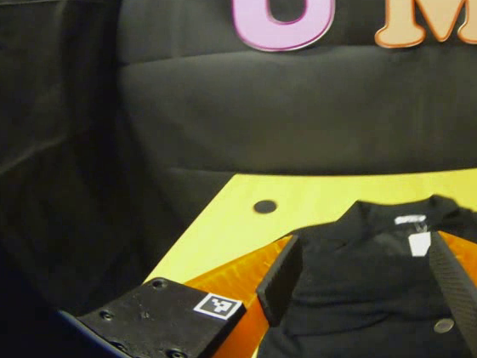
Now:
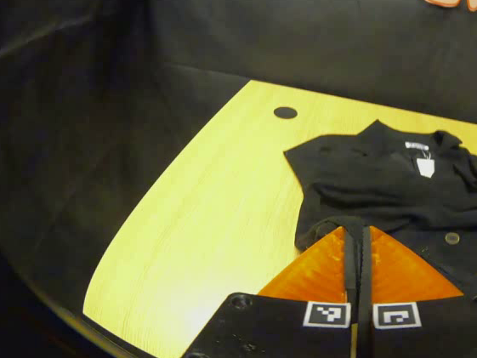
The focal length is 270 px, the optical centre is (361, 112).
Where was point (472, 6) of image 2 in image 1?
[441, 35]
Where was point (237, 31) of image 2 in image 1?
[208, 126]
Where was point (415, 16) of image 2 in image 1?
[381, 67]
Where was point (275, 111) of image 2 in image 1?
[254, 207]
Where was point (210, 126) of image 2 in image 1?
[191, 233]
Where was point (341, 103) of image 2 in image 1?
[326, 183]
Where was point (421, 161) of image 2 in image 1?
[414, 237]
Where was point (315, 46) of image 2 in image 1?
[286, 126]
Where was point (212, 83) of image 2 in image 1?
[203, 183]
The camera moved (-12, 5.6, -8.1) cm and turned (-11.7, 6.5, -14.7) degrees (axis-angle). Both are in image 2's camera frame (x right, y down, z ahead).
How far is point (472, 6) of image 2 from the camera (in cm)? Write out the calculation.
In image 1: (441, 35)
Lens distortion: too large to triangulate
Estimated depth ~ 63.6 cm
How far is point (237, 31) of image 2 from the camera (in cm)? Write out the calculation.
In image 1: (208, 126)
Lens distortion: too large to triangulate
Estimated depth ~ 65.8 cm
